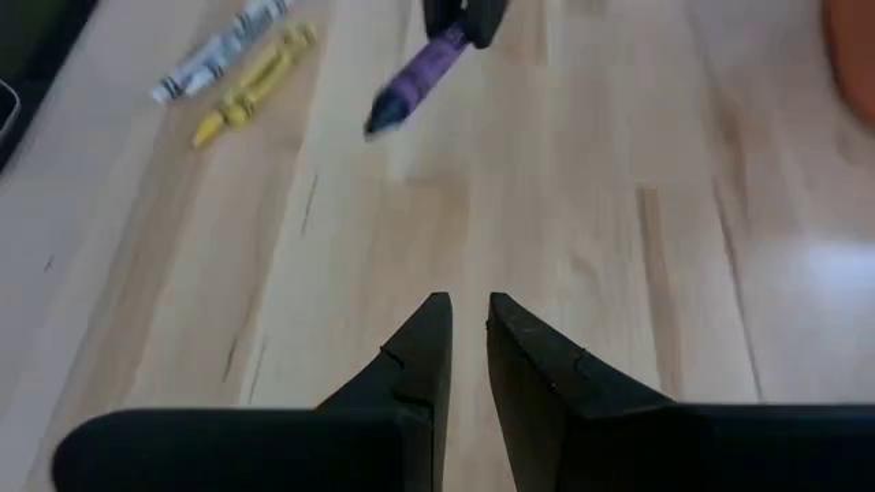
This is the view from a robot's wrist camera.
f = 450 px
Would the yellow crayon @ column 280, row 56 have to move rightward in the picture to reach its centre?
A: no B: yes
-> B: yes
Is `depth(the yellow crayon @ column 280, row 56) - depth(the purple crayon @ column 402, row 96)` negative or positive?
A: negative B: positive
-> B: positive
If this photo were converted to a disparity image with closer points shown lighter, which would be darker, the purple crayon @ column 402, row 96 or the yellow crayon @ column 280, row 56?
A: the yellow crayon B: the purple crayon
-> A: the yellow crayon
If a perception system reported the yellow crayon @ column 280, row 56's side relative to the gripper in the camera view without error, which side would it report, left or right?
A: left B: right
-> A: left
